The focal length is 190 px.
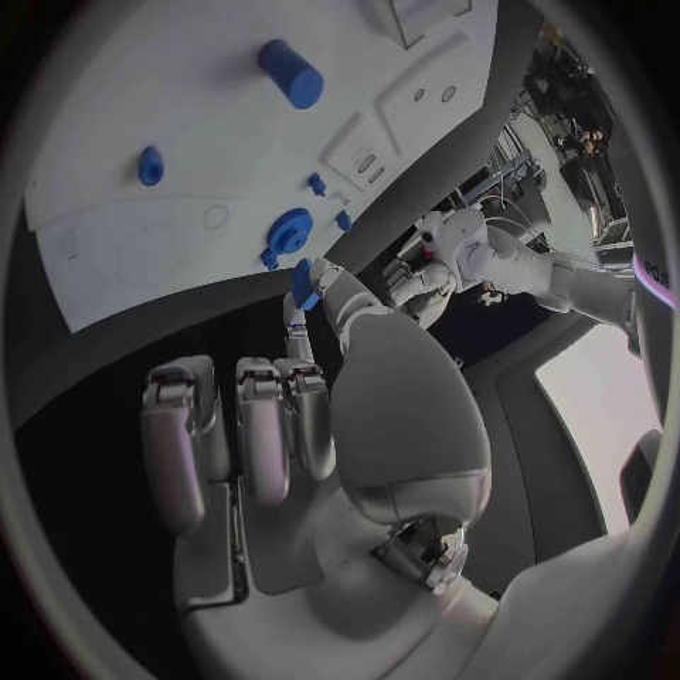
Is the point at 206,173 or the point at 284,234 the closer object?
the point at 206,173

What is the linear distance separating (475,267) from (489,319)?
2.94 meters

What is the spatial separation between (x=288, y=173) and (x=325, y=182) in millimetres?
55

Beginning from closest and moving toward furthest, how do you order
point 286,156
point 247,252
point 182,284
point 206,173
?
point 206,173, point 286,156, point 182,284, point 247,252

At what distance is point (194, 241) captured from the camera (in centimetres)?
13.3

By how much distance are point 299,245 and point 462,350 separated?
3148 millimetres

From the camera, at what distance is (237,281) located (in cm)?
25.0

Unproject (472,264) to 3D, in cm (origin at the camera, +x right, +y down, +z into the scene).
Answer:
(21.3, -9.5, 24.1)

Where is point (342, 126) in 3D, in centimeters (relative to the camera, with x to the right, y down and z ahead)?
(0.6, -15.0, 12.7)

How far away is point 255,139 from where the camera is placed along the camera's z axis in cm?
8.9

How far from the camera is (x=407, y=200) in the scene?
381 mm

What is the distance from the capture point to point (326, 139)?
0.434 feet

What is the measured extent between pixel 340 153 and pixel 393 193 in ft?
0.71

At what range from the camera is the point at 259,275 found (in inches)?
11.15

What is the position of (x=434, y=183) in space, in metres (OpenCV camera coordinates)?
(0.239, -0.303, 0.363)

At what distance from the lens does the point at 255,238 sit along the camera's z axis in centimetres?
19.3

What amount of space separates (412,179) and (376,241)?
0.778ft

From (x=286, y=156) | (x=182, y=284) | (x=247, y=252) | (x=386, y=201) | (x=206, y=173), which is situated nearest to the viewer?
(x=206, y=173)

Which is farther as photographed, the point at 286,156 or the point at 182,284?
the point at 182,284

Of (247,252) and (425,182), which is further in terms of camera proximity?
(425,182)

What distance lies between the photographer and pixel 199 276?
172mm

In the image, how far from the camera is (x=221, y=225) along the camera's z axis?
0.469ft

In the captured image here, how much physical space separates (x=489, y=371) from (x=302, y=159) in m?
3.05
